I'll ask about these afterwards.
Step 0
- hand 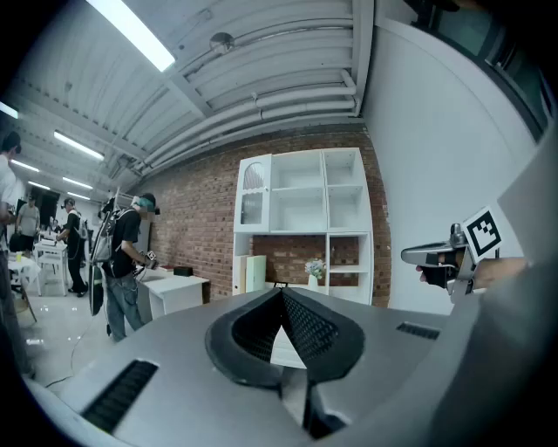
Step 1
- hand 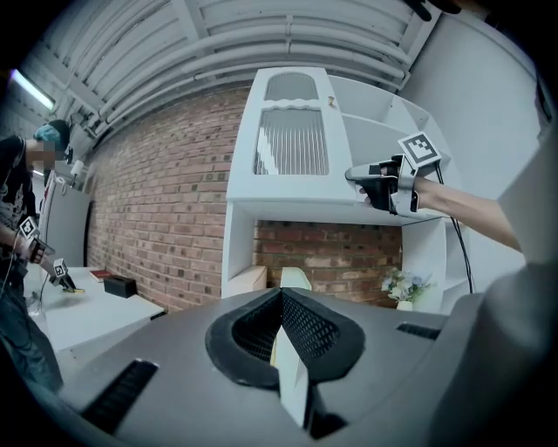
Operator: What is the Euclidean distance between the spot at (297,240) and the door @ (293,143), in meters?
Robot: The distance from the spot at (297,240) to the door @ (293,143) is 0.40 meters.
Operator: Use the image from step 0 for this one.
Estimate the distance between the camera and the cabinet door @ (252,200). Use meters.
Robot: In camera coordinates, the cabinet door @ (252,200) has a depth of 1.01 meters.
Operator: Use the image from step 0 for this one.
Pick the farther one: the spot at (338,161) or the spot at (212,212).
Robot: Seen from the camera, of the spot at (338,161) and the spot at (212,212) the further one is the spot at (212,212).
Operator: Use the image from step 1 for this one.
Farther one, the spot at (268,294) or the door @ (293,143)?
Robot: Between the spot at (268,294) and the door @ (293,143), the more distant from the lens is the door @ (293,143).
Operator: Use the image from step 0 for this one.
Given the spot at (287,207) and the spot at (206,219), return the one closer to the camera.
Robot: In the depth comparison of the spot at (287,207) and the spot at (206,219), the closer one is the spot at (287,207).
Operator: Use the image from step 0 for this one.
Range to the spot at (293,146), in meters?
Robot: The depth of the spot at (293,146) is 1.37 meters.
